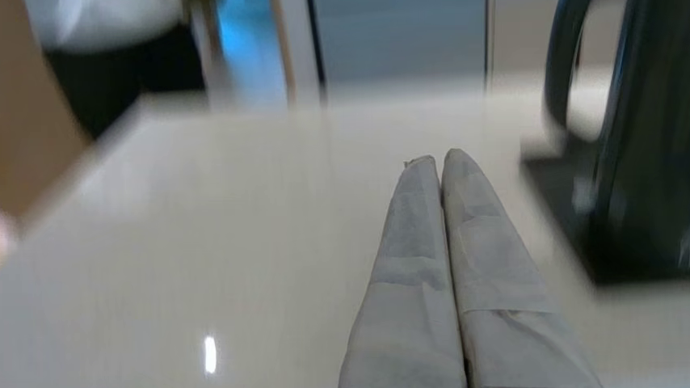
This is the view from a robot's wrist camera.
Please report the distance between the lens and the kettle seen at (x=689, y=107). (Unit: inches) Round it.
14 inches

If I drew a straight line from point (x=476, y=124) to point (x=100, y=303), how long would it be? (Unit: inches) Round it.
20 inches

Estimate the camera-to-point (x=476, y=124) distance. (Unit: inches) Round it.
29 inches

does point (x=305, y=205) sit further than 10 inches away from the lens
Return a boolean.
True

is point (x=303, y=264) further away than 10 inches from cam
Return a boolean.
True

